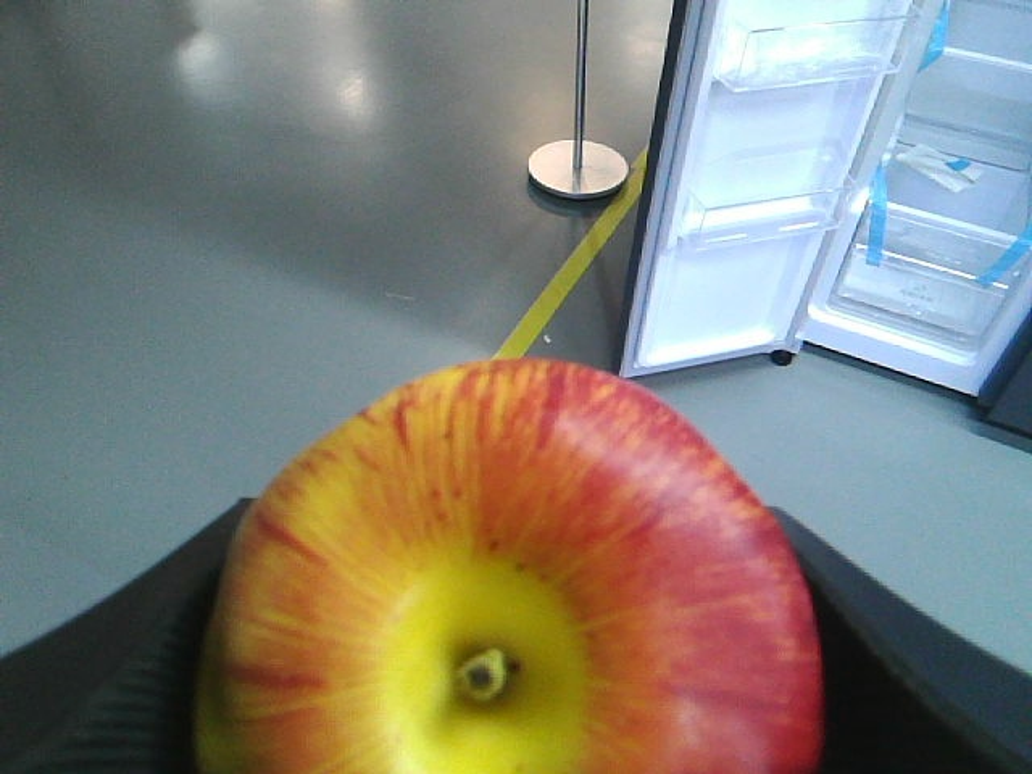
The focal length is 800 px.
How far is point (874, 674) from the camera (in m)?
0.080
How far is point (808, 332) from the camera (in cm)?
169.2
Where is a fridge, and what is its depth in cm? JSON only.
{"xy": [836, 194], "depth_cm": 133.8}
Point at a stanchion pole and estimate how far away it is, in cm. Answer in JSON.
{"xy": [574, 168], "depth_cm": 216.7}
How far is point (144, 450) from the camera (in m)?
1.489
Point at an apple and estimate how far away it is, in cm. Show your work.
Pixel: (513, 573)
Edge pixels: (226, 566), (797, 566)
Size in the image = 797 - 226 = 571 px
True size ≈ 6.5 cm
Distance from the camera = focal length × true size / size in the image = 800 × 6.5 / 571 = 9.1 cm
